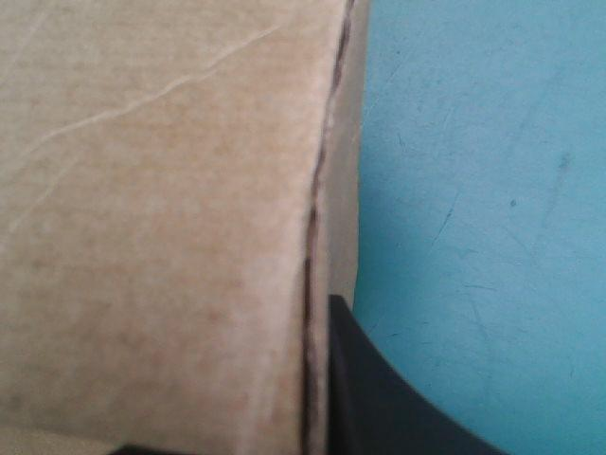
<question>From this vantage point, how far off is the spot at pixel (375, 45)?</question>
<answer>roughly 11.6 in</answer>
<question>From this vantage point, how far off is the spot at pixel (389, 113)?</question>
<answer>roughly 11.5 in</answer>
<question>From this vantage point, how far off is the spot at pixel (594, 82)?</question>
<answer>roughly 10.8 in</answer>
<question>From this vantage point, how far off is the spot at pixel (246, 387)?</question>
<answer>roughly 3.0 in</answer>
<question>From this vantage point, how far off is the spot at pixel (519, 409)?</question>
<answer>roughly 11.2 in</answer>
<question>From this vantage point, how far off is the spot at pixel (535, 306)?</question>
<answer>roughly 11.0 in</answer>
